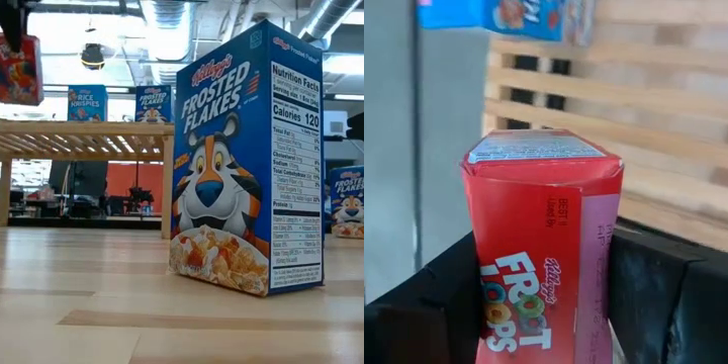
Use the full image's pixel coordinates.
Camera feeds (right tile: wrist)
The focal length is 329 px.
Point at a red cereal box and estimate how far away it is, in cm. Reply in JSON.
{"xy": [541, 242], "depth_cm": 7.8}
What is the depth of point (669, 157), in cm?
23.4
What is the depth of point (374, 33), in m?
2.137
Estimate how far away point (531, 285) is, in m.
0.081
